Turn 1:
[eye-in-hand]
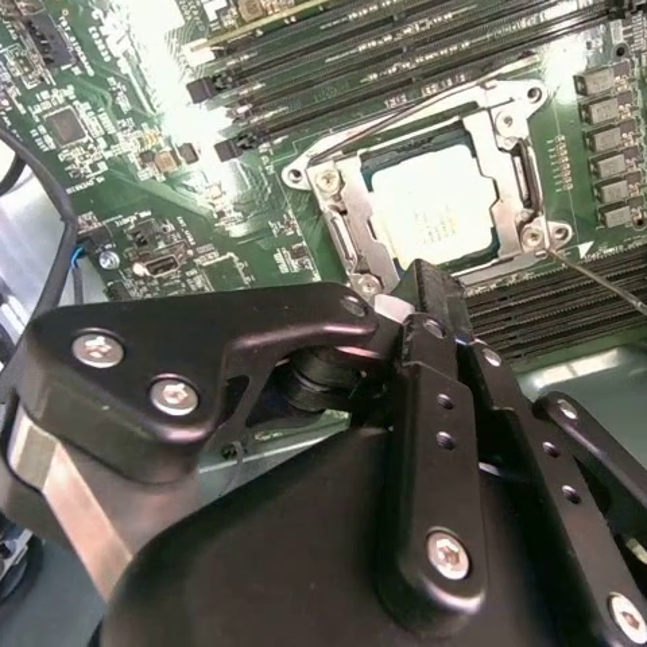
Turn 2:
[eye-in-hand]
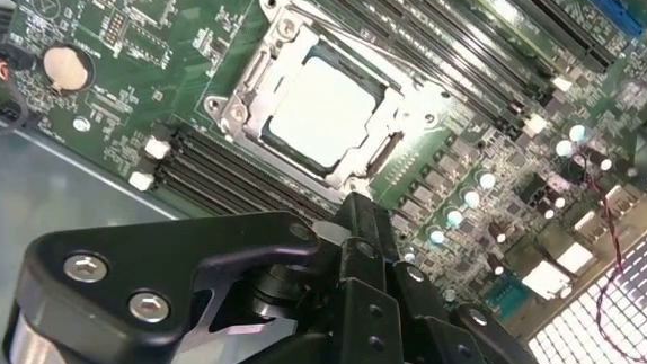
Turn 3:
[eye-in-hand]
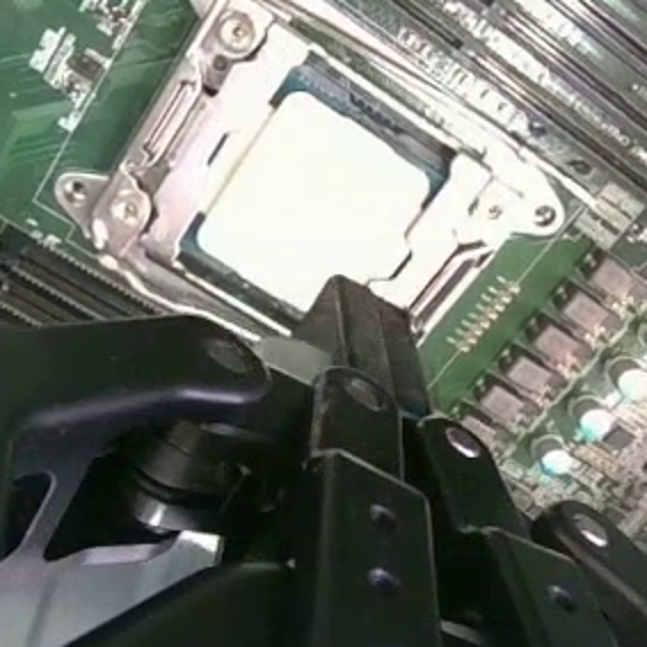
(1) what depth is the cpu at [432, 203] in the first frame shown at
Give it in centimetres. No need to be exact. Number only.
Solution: 21
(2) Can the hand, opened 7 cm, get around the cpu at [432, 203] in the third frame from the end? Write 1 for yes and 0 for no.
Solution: 1
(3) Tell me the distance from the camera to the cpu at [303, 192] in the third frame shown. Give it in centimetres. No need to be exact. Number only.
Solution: 21
